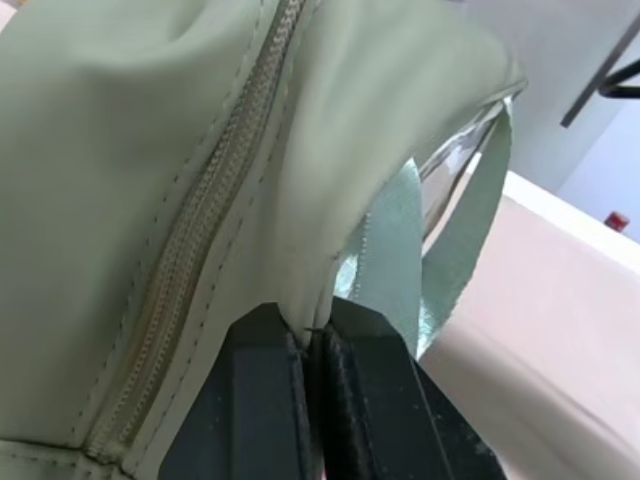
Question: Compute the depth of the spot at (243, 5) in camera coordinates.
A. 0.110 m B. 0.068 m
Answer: A.

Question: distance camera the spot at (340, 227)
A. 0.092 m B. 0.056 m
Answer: A.

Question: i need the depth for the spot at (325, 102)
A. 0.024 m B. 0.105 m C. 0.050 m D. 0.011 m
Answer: B.

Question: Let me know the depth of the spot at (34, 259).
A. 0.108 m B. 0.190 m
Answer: A.

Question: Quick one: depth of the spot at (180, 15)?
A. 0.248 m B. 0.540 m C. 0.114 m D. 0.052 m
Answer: C.

